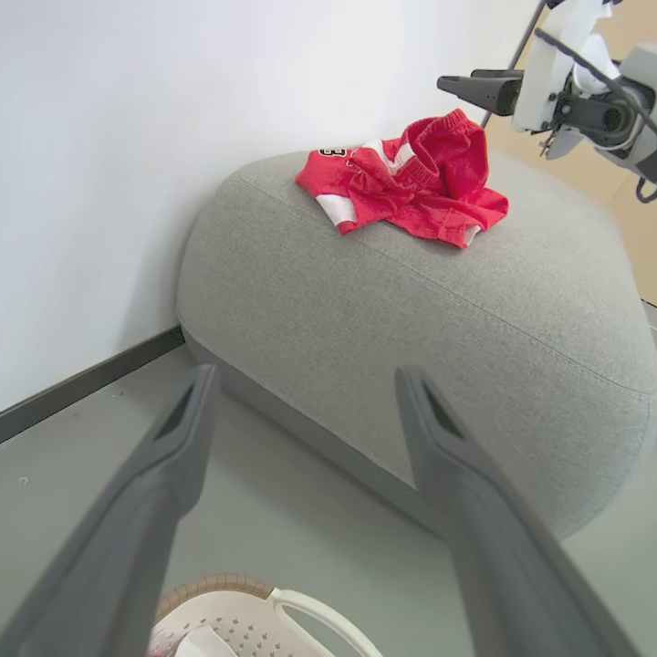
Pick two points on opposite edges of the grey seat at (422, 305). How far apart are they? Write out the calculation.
True span ≈ 52.8 cm
Endpoints: (232, 175), (643, 456)
Span in pixels = √((643 - 232)² + (456 - 175)²) = 498 px
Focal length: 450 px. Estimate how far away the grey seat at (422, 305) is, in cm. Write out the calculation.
Distance from the camera = focal length · true span / span in pixels = 450 · 52.8 / 498 = 47.7 cm
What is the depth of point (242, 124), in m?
0.590
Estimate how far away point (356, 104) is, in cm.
81.2
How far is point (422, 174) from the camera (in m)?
0.452
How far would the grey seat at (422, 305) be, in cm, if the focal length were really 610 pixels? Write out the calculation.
Distance from the camera = focal length · true span / span in pixels = 610 · 52.8 / 498 = 64.7 cm
